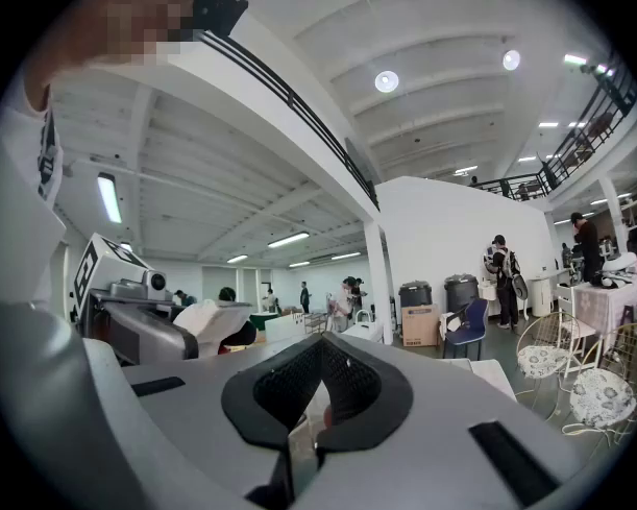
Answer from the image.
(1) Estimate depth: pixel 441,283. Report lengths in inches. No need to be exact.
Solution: ~103 inches.
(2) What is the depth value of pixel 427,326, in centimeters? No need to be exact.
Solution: ~200 centimeters.
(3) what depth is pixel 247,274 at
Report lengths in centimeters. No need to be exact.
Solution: ~583 centimeters.
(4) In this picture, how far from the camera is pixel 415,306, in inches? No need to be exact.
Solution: ~88 inches.
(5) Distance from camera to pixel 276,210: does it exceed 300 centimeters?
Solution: No.
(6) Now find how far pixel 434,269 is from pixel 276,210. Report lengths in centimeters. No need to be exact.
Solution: ~310 centimeters.
